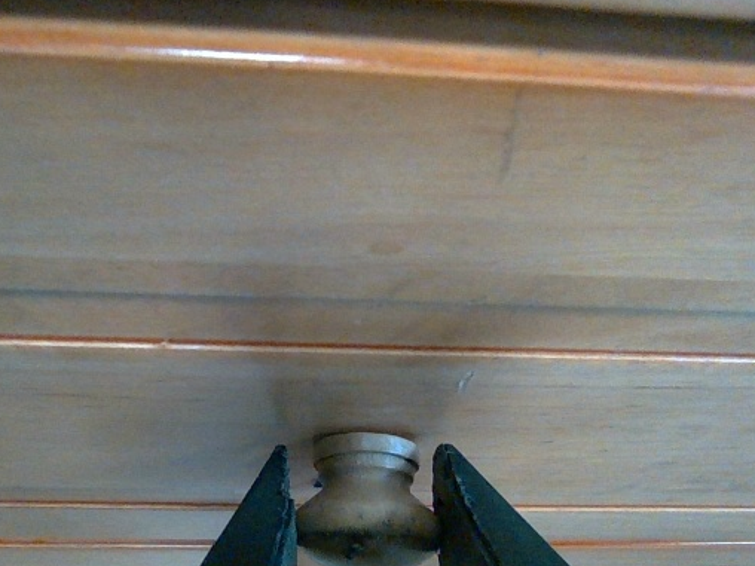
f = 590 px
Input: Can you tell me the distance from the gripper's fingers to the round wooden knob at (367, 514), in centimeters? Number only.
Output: 1.4
